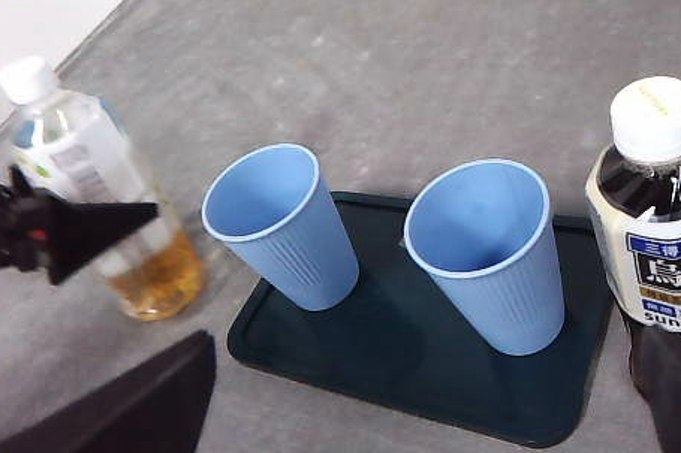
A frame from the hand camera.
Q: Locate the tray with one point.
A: (388, 341)
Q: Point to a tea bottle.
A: (160, 277)
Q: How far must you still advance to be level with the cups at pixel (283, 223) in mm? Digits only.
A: 274
